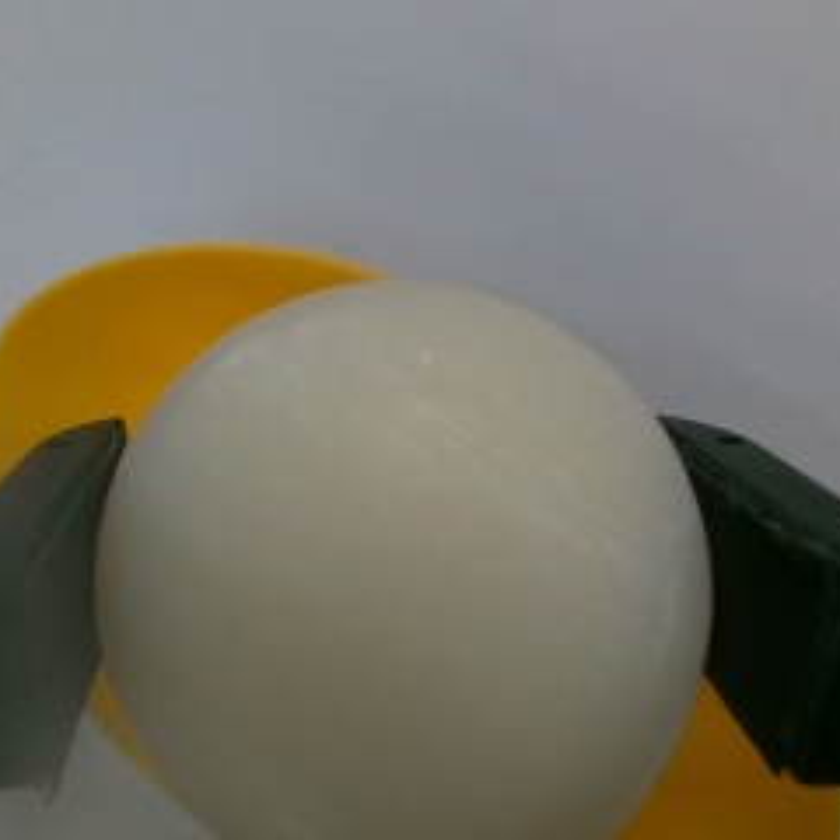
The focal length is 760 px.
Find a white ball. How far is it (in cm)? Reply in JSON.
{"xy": [404, 568], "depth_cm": 7.2}
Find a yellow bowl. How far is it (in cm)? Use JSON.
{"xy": [103, 337], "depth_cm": 12.4}
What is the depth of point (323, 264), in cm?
11.7
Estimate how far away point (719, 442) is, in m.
0.089
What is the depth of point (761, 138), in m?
0.175
